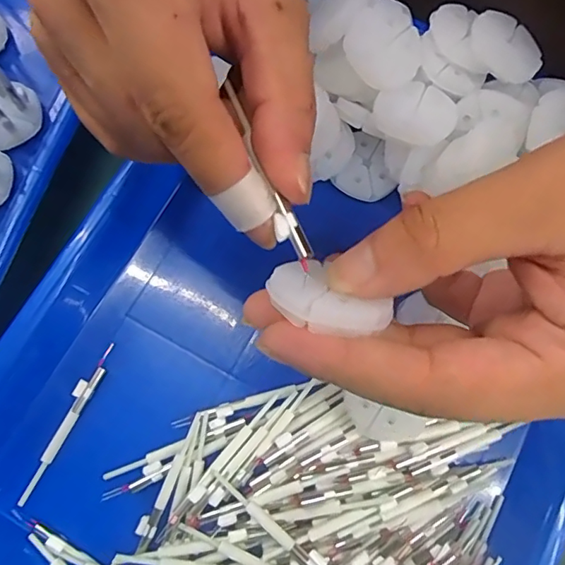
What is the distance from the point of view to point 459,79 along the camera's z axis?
0.807 ft

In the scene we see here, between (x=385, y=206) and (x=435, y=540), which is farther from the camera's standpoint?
(x=385, y=206)

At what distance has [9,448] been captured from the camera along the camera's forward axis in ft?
0.773

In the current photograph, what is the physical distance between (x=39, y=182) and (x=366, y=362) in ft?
0.623

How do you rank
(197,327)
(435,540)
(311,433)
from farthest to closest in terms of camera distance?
1. (197,327)
2. (311,433)
3. (435,540)

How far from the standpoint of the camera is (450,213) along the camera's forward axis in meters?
0.135

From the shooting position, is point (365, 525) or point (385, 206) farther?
point (385, 206)

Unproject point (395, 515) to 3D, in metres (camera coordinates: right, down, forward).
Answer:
(0.047, 0.097, 0.211)

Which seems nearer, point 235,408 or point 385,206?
point 235,408

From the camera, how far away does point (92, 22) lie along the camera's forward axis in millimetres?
141

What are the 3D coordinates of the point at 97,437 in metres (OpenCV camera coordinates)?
(-0.087, 0.072, 0.238)

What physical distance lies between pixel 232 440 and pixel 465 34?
0.221 metres

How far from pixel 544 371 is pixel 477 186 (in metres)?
0.052

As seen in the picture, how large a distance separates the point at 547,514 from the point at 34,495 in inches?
8.75

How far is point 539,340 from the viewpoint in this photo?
0.426 ft

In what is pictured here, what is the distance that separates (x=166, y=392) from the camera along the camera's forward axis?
0.810 feet

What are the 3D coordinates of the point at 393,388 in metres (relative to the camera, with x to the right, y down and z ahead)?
(0.029, 0.028, 0.133)

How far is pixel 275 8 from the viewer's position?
0.517 ft

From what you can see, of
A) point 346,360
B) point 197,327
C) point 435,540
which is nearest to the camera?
point 346,360

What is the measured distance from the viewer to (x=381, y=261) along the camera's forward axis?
141mm

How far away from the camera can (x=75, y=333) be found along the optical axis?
25.0 centimetres

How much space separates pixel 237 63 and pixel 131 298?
5.41 inches

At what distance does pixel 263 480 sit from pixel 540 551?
11.6 centimetres
